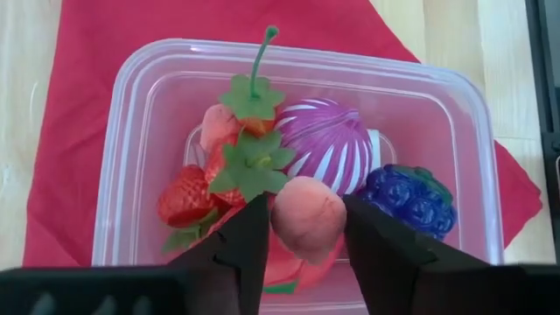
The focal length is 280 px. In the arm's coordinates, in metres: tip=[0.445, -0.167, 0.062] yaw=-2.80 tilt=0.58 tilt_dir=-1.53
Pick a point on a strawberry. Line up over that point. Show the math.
Strawberry: at (232, 197)
Spot straight below the gripper: (308, 209)
Gap right in the image ≈ -0.029 m
Gap up in the image ≈ 0.005 m
Image right, in the arm's axes = (cos(yaw), sin(yaw)) = (cos(-2.80), sin(-2.80)) = (-0.942, -0.335)
Image up, in the arm's axes = (-sin(yaw), cos(yaw)) = (0.335, -0.942)
Move = gap right · image right + gap up · image up = -0.029 · (-0.942, -0.335) + 0.005 · (0.335, -0.942) = (0.029, 0.005) m
Target = tip + move = (0.445, -0.167) + (0.029, 0.005) = (0.474, -0.162) m
Length of the move = √(0.029² + 0.005²) = 0.029 m
Already lined up (within 0.02 m)? 0.029 ≥ 0.02, so no
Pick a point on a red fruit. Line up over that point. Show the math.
Red fruit: at (185, 201)
Spot straight below the gripper: (308, 209)
Gap right in the image ≈ -0.050 m
Gap up in the image ≈ 0.004 m
Image right, in the arm's axes = (cos(yaw), sin(yaw)) = (cos(-2.80), sin(-2.80)) = (-0.942, -0.335)
Image up, in the arm's axes = (-sin(yaw), cos(yaw)) = (0.335, -0.942)
Move = gap right · image right + gap up · image up = -0.050 · (-0.942, -0.335) + 0.004 · (0.335, -0.942) = (0.048, 0.013) m
Target = tip + move = (0.445, -0.167) + (0.048, 0.013) = (0.493, -0.154) m
Length of the move = √(0.048² + 0.013²) = 0.050 m
Already lined up (within 0.02 m)? 0.050 ≥ 0.02, so no
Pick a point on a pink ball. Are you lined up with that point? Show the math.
Pink ball: at (308, 220)
Spot straight below the gripper: (308, 209)
Gap right in the image ≈ -0.005 m
Gap up in the image ≈ -0.005 m
Image right, in the arm's axes = (cos(yaw), sin(yaw)) = (cos(-2.80), sin(-2.80)) = (-0.942, -0.335)
Image up, in the arm's axes = (-sin(yaw), cos(yaw)) = (0.335, -0.942)
Move = gap right · image right + gap up · image up = -0.005 · (-0.942, -0.335) + (-0.005) · (0.335, -0.942) = (0.003, 0.006) m
Target = tip + move = (0.445, -0.167) + (0.003, 0.006) = (0.448, -0.161) m
Length of the move = √(0.003² + 0.006²) = 0.007 m
Lined up (within 0.02 m)? 0.007 < 0.02, so yes
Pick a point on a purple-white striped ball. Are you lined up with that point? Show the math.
Purple-white striped ball: at (321, 128)
Spot straight below the gripper: (308, 209)
Gap right in the image ≈ 0.011 m
Gap up in the image ≈ 0.037 m
Image right, in the arm's axes = (cos(yaw), sin(yaw)) = (cos(-2.80), sin(-2.80)) = (-0.942, -0.335)
Image up, in the arm's axes = (-sin(yaw), cos(yaw)) = (0.335, -0.942)
Move = gap right · image right + gap up · image up = 0.011 · (-0.942, -0.335) + 0.037 · (0.335, -0.942) = (0.002, -0.039) m
Target = tip + move = (0.445, -0.167) + (0.002, -0.039) = (0.447, -0.206) m
Length of the move = √(0.002² + (-0.039)²) = 0.039 m
Lined up (within 0.02 m)? 0.039 ≥ 0.02, so no
